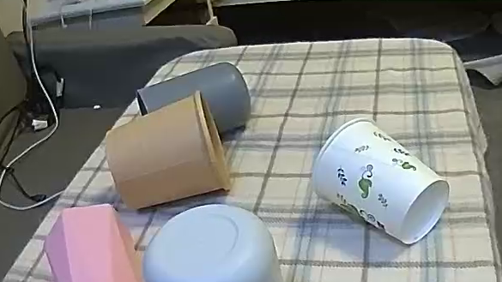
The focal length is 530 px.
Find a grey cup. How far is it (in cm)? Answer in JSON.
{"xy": [223, 94], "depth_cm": 50.4}
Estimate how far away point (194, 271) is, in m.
0.25
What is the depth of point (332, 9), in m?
2.05
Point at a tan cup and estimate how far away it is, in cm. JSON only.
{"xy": [166, 161], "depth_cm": 41.0}
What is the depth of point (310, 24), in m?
2.01
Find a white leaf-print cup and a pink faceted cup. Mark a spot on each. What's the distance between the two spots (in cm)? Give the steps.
White leaf-print cup: pixel (380, 191), depth ≈ 36.3 cm
Pink faceted cup: pixel (95, 279), depth ≈ 31.2 cm
Offset in the image plane ≈ 19.3 cm
Depth offset = 36.3 - 31.2 = 5.1 cm
Straight-line distance = √(offset in the image plane² + depth offset²) = √(19.3² + 5.1²) = 20.0 cm
